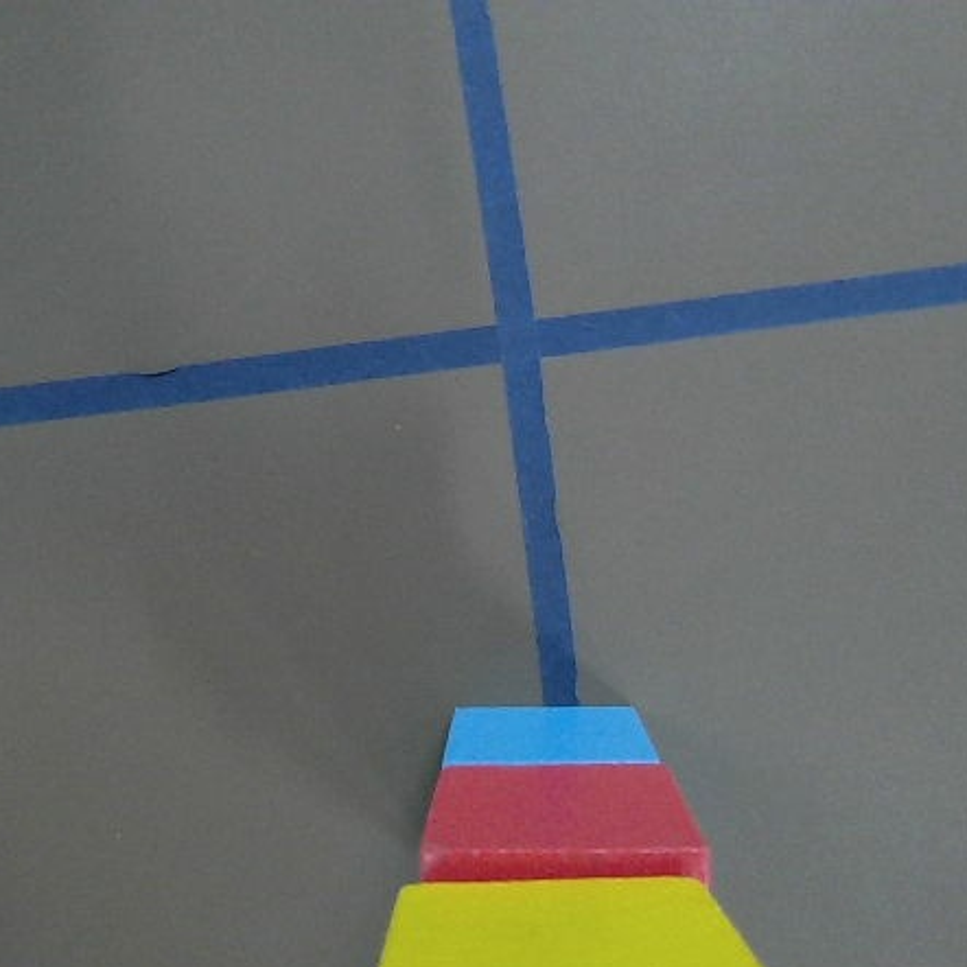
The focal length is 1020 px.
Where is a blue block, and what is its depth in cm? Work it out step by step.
Position in the image: (486, 734)
Edge pixels: (449, 736), (648, 736)
Size in pixels = 648 − 449 = 199 px
Real size ≈ 4.8 cm
Distance = focal length × real size / size in pixels = 1020 × 4.8 / 199 = 24.6 cm
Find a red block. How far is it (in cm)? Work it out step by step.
Position in the image: (506, 821)
Edge pixels: (428, 821), (697, 823)
Size in pixels = √((697 − 428)² + (823 − 821)²) = 269 px
Real size ≈ 5.1 cm
Distance = focal length × real size / size in pixels = 1020 × 5.1 / 269 = 19.3 cm
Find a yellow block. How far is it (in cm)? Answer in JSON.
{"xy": [565, 963], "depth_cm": 14.3}
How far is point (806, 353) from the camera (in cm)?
26.6
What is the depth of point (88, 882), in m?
0.278
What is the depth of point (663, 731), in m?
0.273
